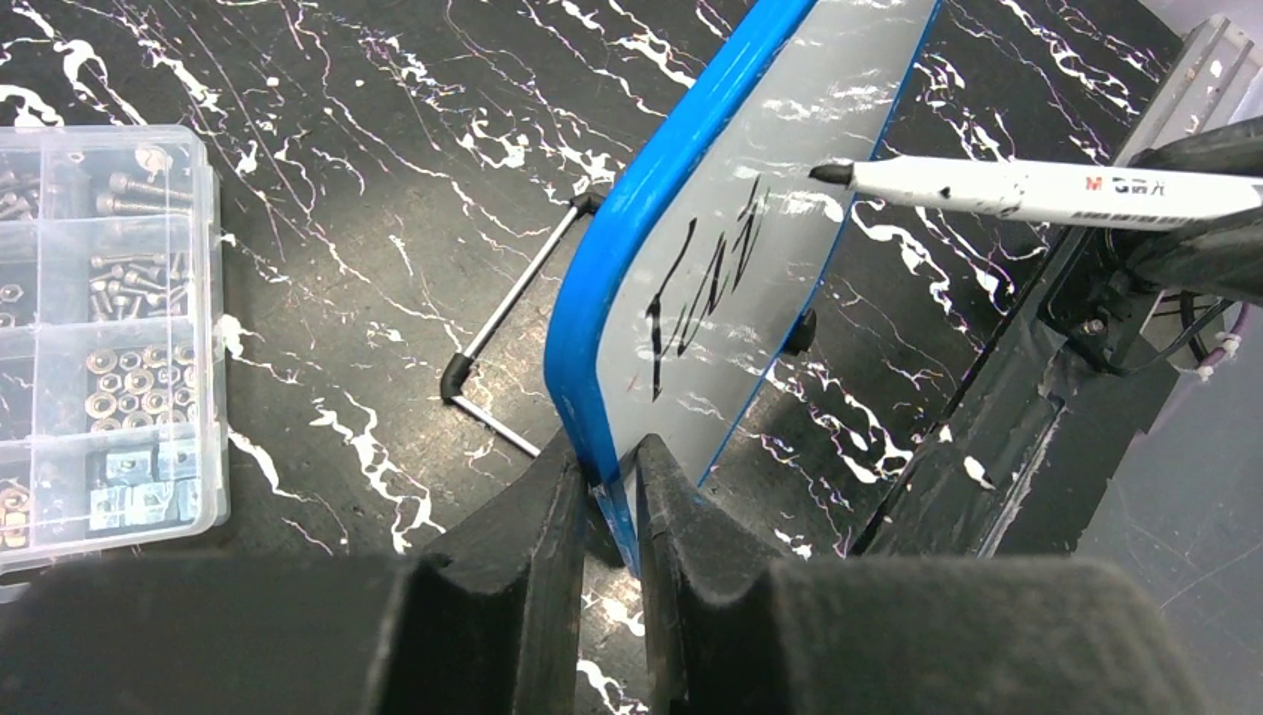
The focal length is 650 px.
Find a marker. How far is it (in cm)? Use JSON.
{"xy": [1143, 200], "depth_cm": 11.4}
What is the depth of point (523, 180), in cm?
39.8
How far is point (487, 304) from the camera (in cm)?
37.5
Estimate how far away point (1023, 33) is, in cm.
52.5
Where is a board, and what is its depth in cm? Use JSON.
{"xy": [703, 252], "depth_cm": 10.9}
